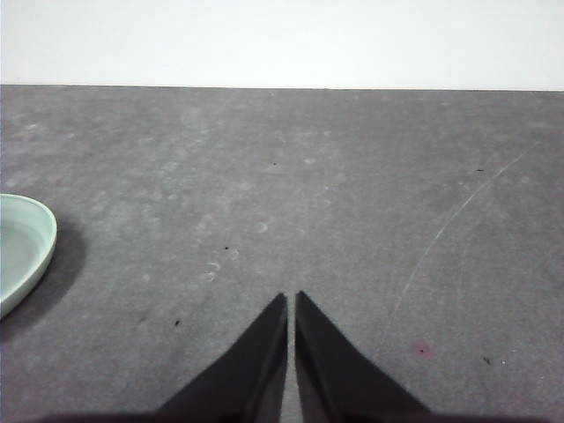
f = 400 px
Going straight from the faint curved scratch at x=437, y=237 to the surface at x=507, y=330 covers 10 cm.
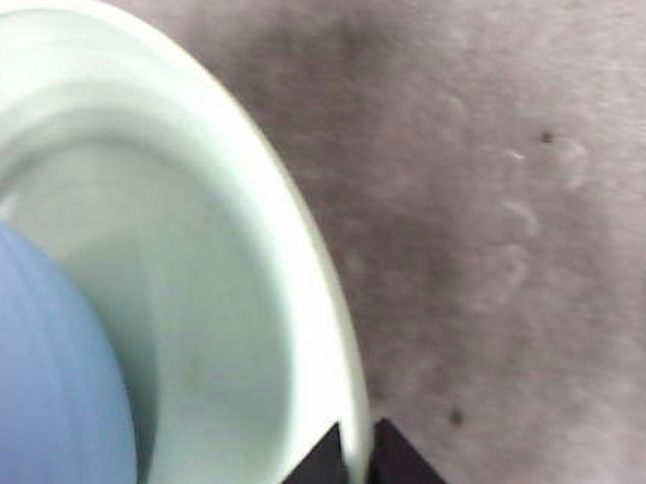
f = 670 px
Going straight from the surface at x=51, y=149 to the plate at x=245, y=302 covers 7 cm.
